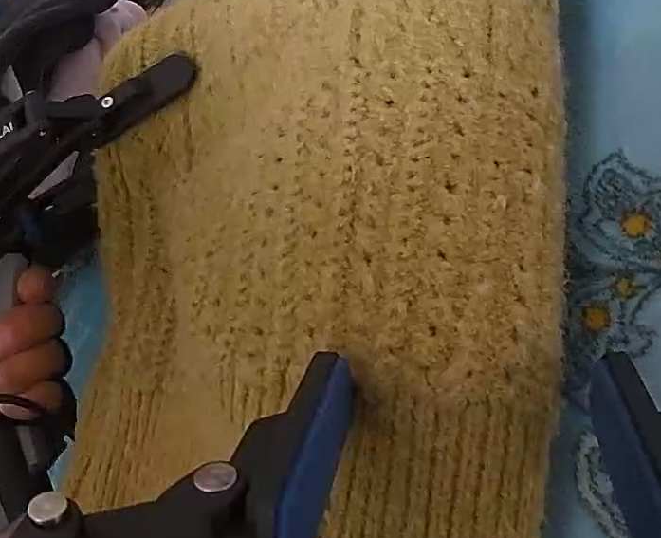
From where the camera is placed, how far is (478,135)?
0.144 meters

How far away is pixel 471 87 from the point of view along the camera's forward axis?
14.8 cm

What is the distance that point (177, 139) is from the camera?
230 mm

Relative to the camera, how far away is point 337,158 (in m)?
0.162

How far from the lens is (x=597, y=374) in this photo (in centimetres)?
10.2

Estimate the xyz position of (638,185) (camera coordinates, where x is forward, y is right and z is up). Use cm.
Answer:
(13.9, 8.2, 2.2)

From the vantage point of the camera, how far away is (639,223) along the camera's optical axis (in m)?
0.135

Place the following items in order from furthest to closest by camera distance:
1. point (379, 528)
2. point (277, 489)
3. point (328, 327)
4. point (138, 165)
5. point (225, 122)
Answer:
point (138, 165), point (225, 122), point (328, 327), point (379, 528), point (277, 489)

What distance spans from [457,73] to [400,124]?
0.022 metres

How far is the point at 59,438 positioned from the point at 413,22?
235 millimetres

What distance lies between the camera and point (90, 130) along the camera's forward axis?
22.9 centimetres

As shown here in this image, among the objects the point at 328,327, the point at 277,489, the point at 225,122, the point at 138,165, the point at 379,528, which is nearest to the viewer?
the point at 277,489

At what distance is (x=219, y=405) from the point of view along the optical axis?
177 mm

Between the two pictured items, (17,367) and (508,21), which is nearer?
(508,21)

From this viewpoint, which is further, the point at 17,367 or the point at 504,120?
the point at 17,367

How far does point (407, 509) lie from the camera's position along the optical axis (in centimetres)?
12.6

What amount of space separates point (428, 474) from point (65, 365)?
0.204 meters

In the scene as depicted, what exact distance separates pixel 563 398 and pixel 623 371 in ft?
0.135

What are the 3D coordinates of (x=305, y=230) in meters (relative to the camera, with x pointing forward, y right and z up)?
(0.162, -0.007, 0.011)

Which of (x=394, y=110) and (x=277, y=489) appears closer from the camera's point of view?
(x=277, y=489)

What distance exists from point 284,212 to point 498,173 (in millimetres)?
63

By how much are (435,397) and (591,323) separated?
46 millimetres

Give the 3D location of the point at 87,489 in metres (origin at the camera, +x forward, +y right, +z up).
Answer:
(0.220, -0.108, -0.094)
